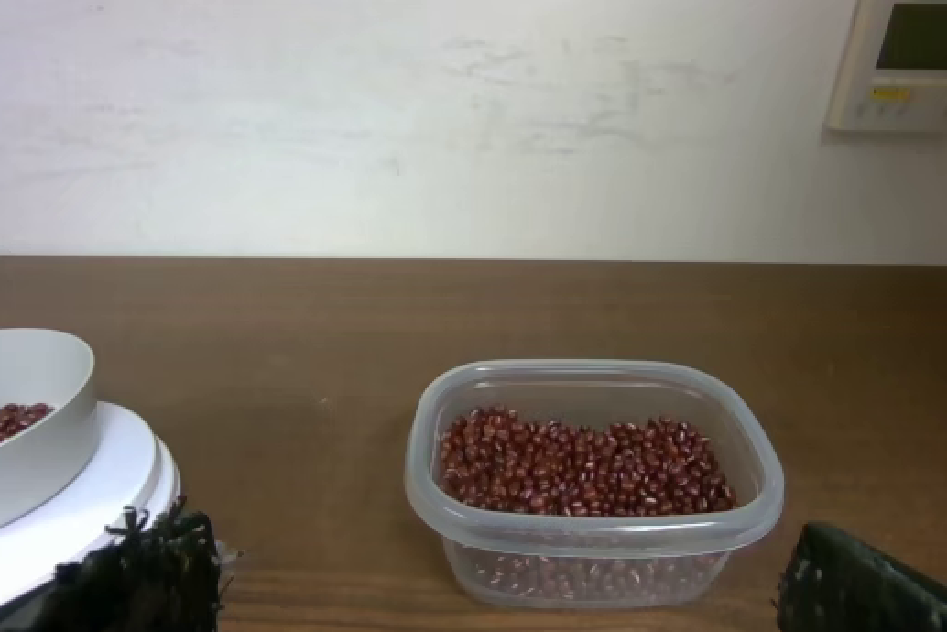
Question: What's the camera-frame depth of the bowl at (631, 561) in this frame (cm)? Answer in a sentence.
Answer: The distance between the lens and the bowl at (631, 561) is 24.4 cm.

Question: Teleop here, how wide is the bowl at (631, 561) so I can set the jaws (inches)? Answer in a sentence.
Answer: The estimated width of the bowl at (631, 561) is 6.1 in.

